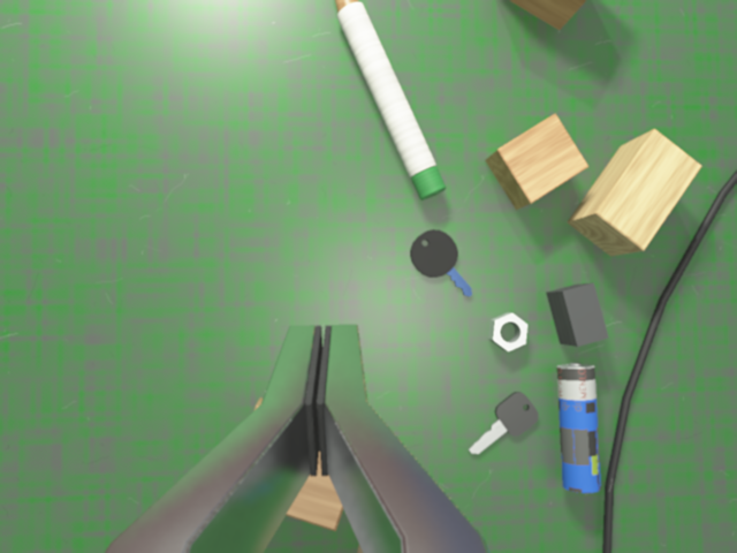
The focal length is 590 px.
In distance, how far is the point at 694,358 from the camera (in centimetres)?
36.4

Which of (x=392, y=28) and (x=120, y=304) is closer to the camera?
(x=120, y=304)

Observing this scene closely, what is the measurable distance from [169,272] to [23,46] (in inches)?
5.96

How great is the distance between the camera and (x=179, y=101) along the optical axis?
1.120ft

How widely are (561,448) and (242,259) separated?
0.215m

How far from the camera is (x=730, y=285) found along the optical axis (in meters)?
0.369

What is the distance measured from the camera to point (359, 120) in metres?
0.351

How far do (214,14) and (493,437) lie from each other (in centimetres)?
29.6

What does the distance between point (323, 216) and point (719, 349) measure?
25.7cm

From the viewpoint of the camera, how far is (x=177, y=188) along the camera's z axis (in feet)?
1.111

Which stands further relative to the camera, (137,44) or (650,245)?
(650,245)

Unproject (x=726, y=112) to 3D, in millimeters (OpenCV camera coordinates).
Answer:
(226, -104, 374)

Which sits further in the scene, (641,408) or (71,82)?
(641,408)

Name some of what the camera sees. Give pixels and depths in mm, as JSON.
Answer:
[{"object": "marker", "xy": [389, 98], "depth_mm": 337}, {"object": "battery", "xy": [578, 427], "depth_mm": 334}, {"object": "nut", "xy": [518, 332], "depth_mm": 347}, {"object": "block", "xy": [577, 315], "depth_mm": 333}, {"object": "key", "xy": [438, 257], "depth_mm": 349}]

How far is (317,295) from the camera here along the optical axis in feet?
1.127

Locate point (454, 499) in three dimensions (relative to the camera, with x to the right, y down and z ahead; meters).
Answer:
(0.050, 0.130, 0.345)

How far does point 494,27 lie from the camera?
0.362 meters

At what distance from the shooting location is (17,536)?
0.321m
